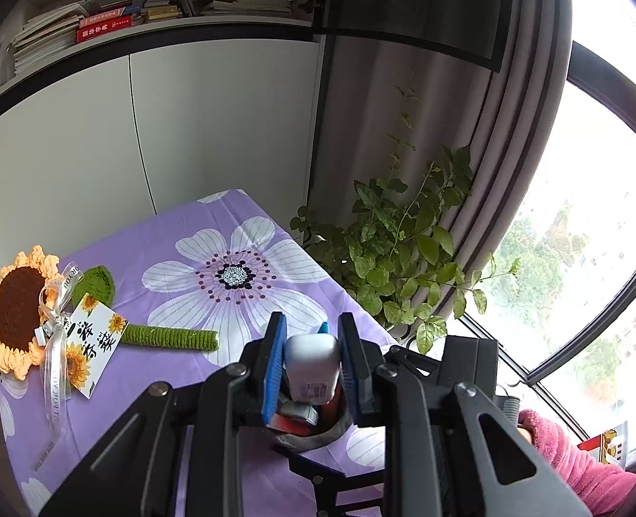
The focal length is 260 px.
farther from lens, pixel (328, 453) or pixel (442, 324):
Pixel (442, 324).
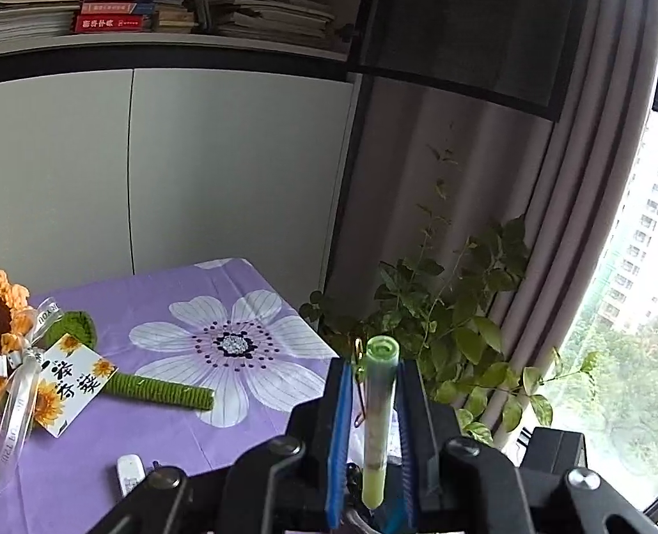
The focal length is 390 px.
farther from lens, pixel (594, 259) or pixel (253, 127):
Pixel (253, 127).
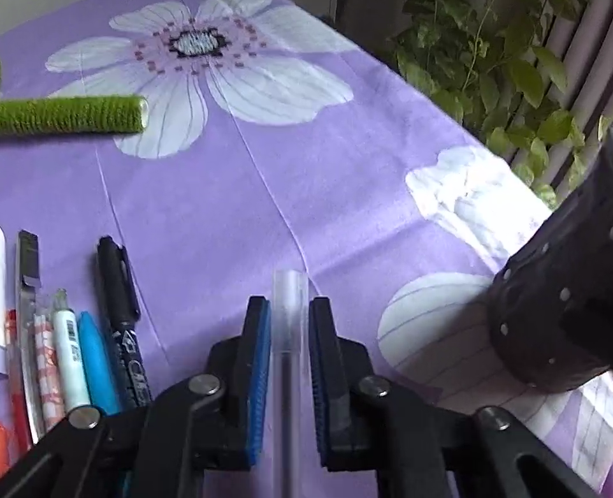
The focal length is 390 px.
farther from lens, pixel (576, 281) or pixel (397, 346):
Pixel (397, 346).
